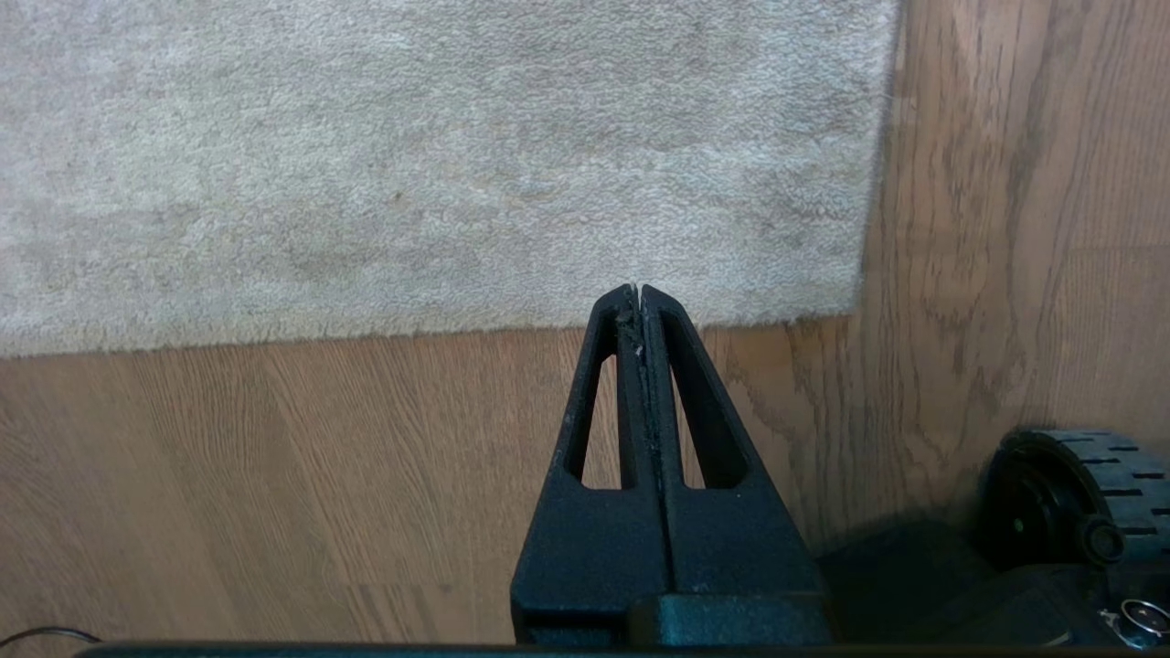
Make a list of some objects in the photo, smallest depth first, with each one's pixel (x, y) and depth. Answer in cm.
- black wheel: [1049, 496]; 42.9 cm
- beige rug: [172, 173]; 43.9 cm

